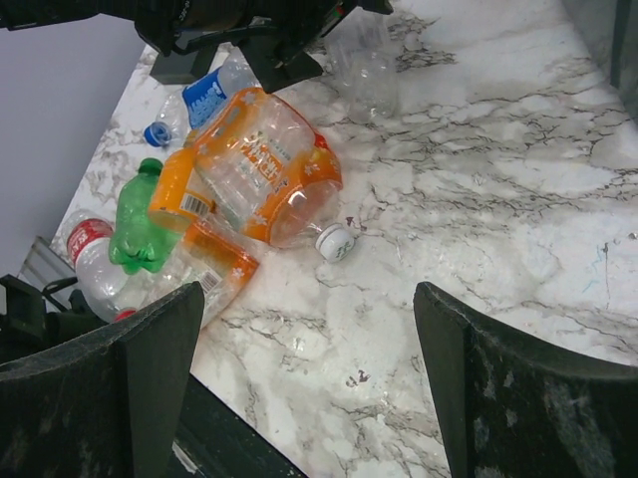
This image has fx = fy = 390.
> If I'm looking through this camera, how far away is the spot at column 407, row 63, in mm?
374mm
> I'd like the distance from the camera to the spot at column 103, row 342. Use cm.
9.1cm
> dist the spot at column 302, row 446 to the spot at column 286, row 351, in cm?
8.0cm
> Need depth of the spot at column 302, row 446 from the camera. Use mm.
324mm
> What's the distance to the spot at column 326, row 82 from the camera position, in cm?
42.1cm
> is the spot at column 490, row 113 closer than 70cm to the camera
yes
